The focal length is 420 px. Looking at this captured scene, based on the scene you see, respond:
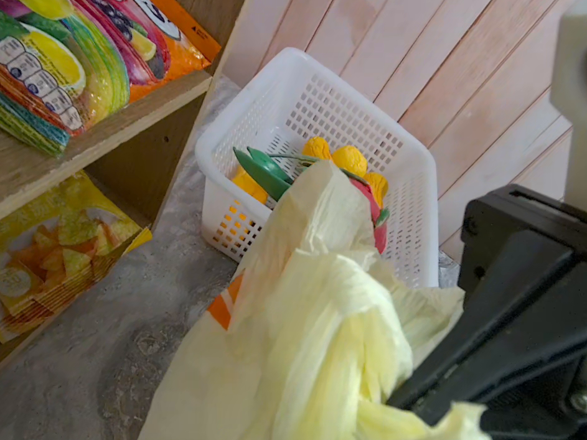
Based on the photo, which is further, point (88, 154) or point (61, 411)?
point (61, 411)

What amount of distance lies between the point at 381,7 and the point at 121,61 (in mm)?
530

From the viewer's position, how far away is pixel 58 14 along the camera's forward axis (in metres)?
0.201

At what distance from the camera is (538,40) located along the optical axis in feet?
1.997

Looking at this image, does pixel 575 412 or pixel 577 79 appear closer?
pixel 577 79

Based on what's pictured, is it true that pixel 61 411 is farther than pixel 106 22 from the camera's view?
Yes

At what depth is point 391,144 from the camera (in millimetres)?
641

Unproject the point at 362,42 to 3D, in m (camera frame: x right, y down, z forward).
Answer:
(0.107, -0.256, 0.681)

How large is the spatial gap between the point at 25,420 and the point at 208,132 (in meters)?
0.246

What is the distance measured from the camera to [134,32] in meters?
0.234

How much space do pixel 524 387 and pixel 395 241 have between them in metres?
0.390

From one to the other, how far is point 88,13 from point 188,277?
238 mm

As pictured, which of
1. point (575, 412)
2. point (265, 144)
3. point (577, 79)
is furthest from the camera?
point (265, 144)

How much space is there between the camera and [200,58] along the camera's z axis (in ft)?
0.952

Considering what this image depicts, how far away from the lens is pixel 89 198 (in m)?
0.339

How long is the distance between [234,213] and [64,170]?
0.640ft

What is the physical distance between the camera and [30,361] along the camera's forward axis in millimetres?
287

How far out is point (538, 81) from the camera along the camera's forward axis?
2.065ft

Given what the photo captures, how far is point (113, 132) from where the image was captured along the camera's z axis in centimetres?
22.1

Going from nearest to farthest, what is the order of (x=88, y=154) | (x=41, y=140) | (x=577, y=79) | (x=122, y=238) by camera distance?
(x=577, y=79) < (x=41, y=140) < (x=88, y=154) < (x=122, y=238)

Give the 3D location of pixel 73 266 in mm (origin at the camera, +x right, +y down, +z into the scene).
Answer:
(-162, 33, 305)

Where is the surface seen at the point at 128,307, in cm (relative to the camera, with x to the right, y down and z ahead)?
(-14.1, 7.1, 35.1)

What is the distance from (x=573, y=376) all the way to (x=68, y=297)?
301mm
